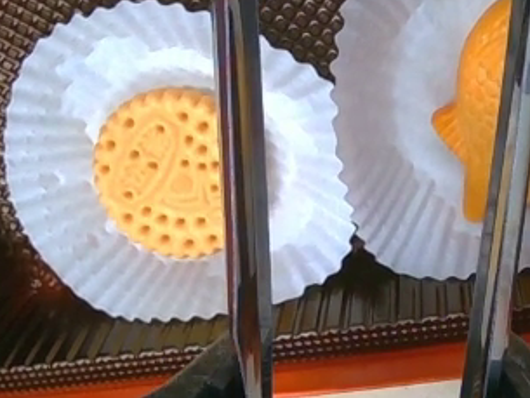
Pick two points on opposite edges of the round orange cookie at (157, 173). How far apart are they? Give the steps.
Actual size ≈ 4.6 cm
Edge pixels: (153, 88), (161, 255)
Size in the image = √((161 − 153)² + (255 − 88)²) = 167 px
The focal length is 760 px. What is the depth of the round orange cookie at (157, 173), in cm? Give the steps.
Depth = focal length × actual size / size in the image = 760 × 4.6 / 167 = 20.9 cm
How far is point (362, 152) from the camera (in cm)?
19.0
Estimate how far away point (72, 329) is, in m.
0.211
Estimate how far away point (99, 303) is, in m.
0.211
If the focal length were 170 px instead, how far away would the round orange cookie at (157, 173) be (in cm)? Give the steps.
Depth = focal length × actual size / size in the image = 170 × 4.6 / 167 = 4.7 cm
